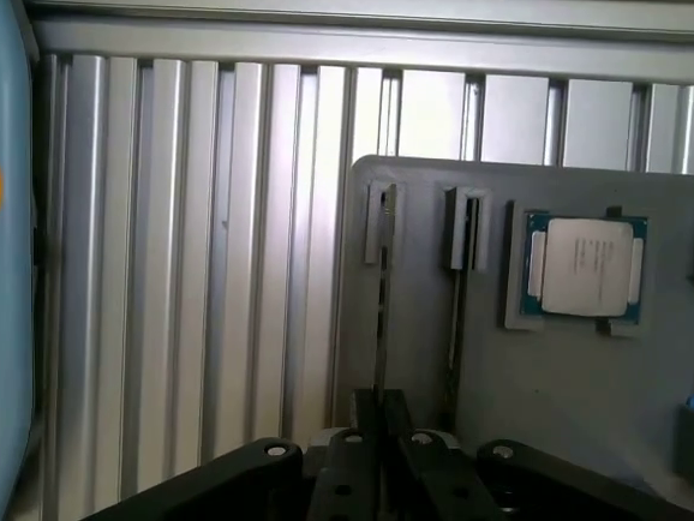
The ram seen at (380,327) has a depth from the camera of 8.7 in.
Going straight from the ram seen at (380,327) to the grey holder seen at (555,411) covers 3.6 in.
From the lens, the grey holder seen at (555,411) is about 8.7 in away.
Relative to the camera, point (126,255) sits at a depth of 9.1 in.
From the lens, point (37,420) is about 9.0 in away.
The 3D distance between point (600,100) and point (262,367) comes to 8.2 in.
